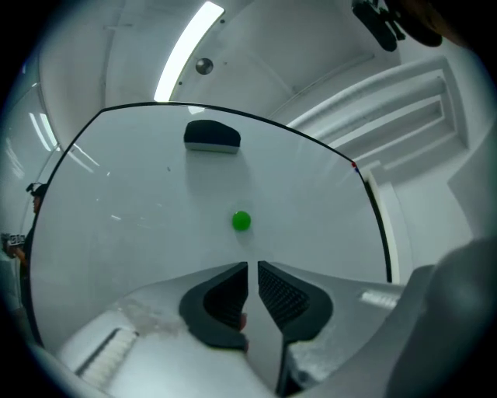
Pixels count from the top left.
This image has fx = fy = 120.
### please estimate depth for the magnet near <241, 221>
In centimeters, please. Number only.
17.6

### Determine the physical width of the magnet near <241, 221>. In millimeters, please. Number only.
30

